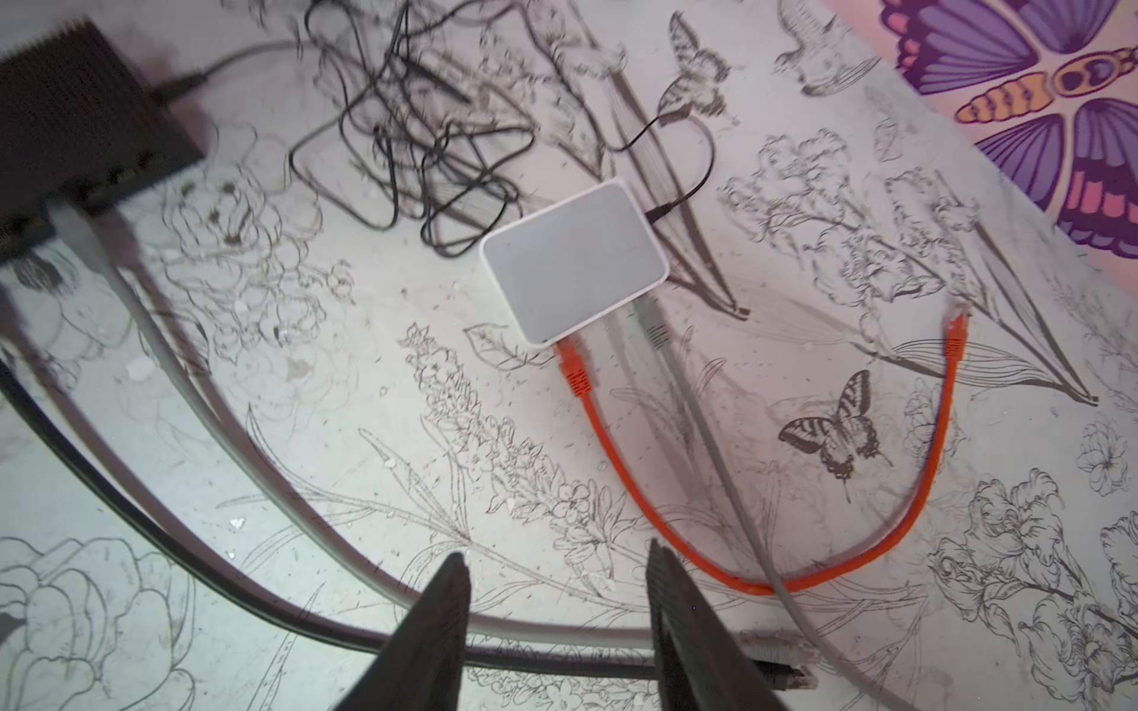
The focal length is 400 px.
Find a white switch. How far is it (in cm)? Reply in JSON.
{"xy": [572, 260], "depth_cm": 23.8}
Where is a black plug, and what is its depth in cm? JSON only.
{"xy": [787, 675], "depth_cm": 23.4}
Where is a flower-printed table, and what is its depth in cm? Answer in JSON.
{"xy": [370, 430], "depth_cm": 22.0}
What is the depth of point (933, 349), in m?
0.312
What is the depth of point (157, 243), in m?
0.213
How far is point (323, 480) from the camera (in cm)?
21.1
